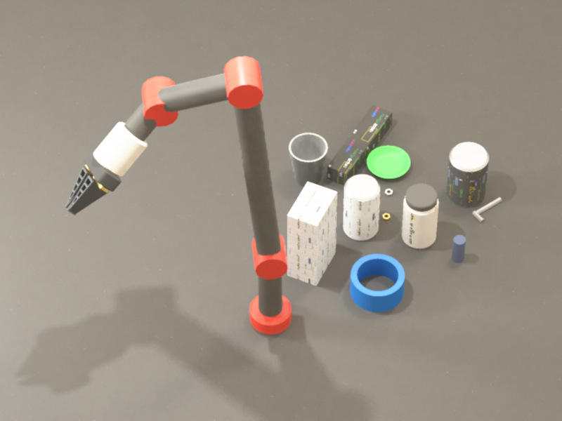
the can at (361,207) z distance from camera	14.0 feet
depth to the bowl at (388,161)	14.6 feet
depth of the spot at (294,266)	14.0 feet
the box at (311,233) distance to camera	13.7 feet
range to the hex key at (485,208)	14.4 feet
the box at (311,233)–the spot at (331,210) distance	0.2 feet
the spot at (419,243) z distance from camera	14.1 feet
